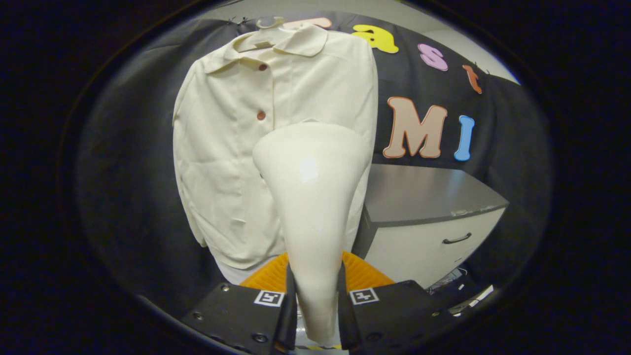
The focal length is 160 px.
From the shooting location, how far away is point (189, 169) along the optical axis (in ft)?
0.731

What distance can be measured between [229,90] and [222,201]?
0.219 meters

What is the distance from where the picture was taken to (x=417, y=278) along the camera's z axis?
1.177 feet

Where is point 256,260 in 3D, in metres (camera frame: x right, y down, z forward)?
(-0.142, 0.199, 0.290)

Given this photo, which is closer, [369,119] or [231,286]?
[231,286]

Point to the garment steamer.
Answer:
(312, 207)

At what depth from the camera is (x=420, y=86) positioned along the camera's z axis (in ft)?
1.541

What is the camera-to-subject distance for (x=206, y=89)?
17.1 centimetres

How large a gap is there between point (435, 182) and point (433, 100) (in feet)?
1.616

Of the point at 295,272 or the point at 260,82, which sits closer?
the point at 295,272

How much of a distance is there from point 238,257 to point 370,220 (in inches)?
11.74

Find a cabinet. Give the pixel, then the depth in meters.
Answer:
[434,231], 0.257 meters

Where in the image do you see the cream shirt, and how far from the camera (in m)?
(231, 162), 0.224 m

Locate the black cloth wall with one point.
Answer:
(128,197)

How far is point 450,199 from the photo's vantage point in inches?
11.34

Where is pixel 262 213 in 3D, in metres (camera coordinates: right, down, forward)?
(-0.097, 0.061, 0.253)

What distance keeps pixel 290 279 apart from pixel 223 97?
283 millimetres

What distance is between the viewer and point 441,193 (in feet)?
1.036

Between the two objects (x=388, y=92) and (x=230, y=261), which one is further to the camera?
(x=388, y=92)

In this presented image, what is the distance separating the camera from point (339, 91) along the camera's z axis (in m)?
0.200

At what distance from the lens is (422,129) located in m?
0.565

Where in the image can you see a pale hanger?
(270, 22)
